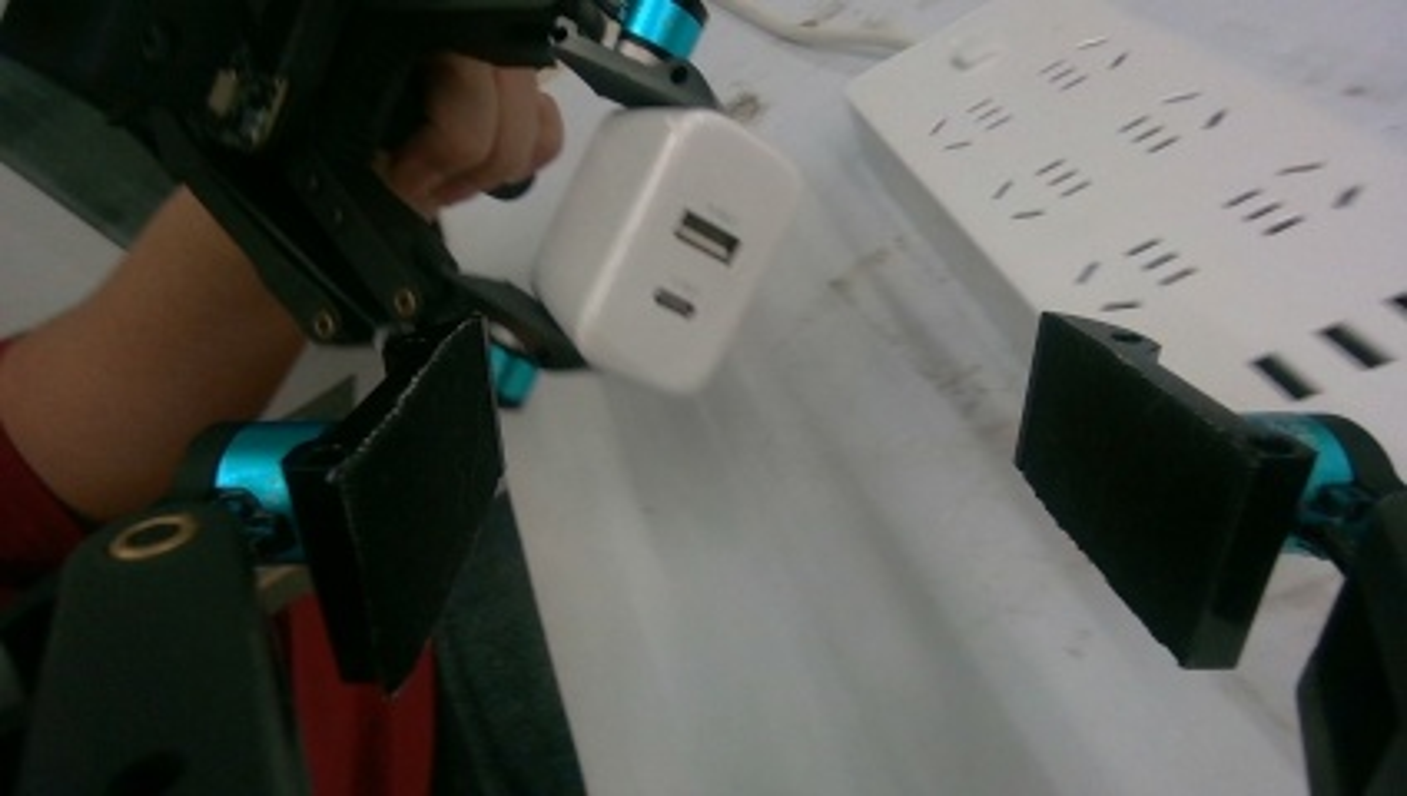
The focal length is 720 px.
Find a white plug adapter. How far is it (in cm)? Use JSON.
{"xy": [675, 210], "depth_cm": 12.5}
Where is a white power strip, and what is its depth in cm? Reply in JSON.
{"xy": [1136, 190], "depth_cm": 19.0}
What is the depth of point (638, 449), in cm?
25.3
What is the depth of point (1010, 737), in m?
0.155
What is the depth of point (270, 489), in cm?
7.8
